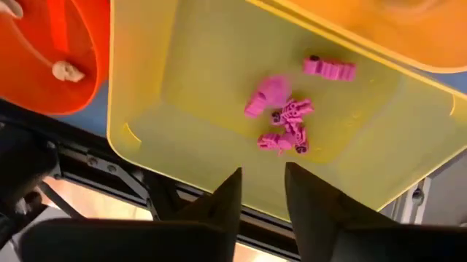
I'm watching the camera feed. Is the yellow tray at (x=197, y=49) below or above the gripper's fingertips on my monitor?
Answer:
above
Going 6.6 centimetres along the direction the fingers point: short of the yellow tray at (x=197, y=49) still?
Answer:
yes
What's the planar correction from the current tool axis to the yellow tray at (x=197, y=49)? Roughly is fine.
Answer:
left 0.04 metres, up 0.05 metres
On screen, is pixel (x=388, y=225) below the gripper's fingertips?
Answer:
yes
